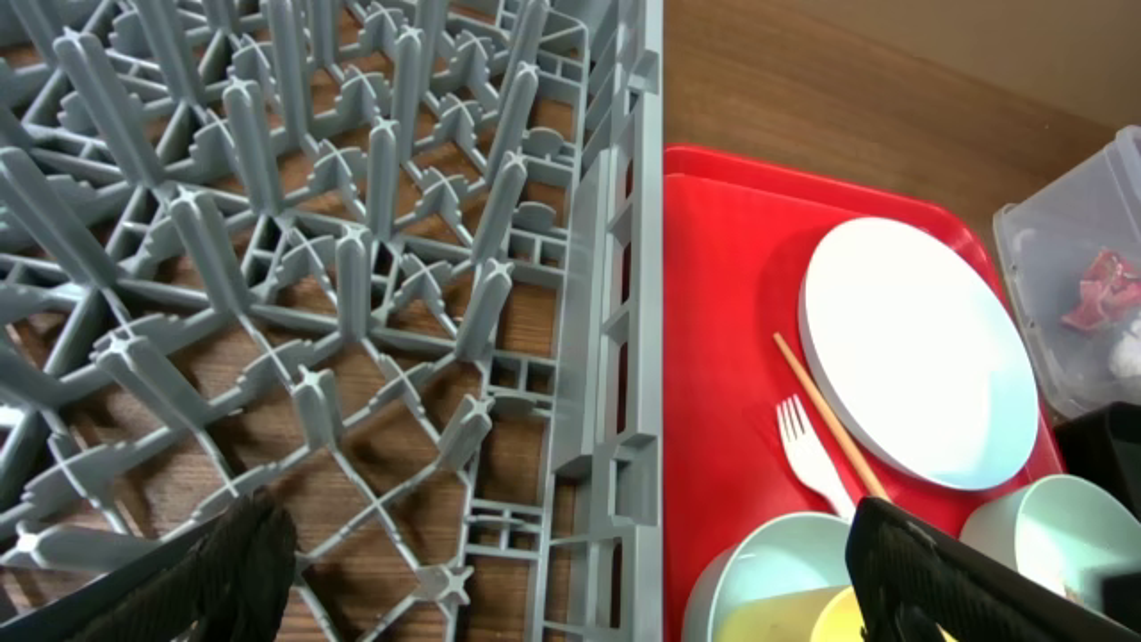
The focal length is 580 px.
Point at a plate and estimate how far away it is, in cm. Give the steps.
Position in the image: (910, 336)
Edges: (826, 236), (1008, 478)
Size in pixels = √((1008 − 826)² + (478 − 236)²) = 303 px
True size ≈ 18.3 cm
Depth = focal length × true size ÷ size in pixels = 580 × 18.3 ÷ 303 = 35.0 cm
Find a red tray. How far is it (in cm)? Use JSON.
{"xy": [755, 211], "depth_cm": 39.3}
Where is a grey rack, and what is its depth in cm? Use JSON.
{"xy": [161, 82], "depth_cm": 28.6}
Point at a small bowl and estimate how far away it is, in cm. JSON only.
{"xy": [787, 560], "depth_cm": 28.2}
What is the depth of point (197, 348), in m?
0.252
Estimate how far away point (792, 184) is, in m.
0.405
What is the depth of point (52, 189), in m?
0.190
